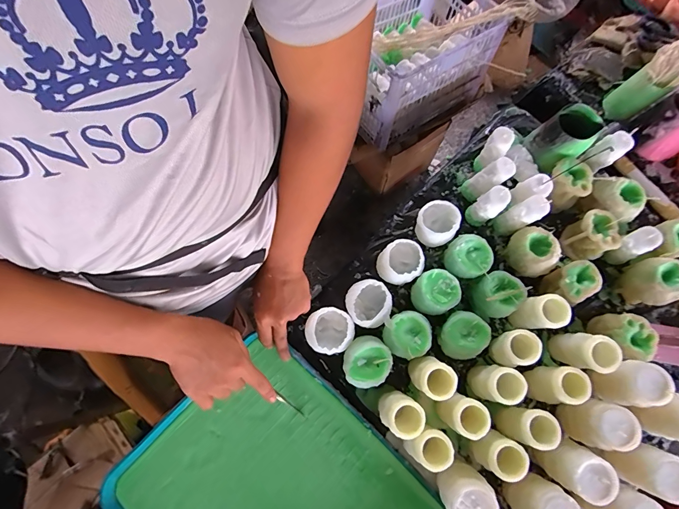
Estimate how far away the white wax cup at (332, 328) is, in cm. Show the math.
Endpoints: (304, 331), (354, 331)
Physical span ≈ 8.2 cm
Apparent span = 354 - 304 = 50 px
Focal length ≈ 360 px
Depth = focal length × physical span / apparent span = 360 × 8.2 / 50 = 59.0 cm
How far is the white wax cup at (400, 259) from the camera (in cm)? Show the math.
Endpoints: (376, 262), (424, 262)
Physical span ≈ 8.4 cm
Apparent span = 424 - 376 = 48 px
Depth = focal length × physical span / apparent span = 360 × 8.4 / 48 = 63.0 cm
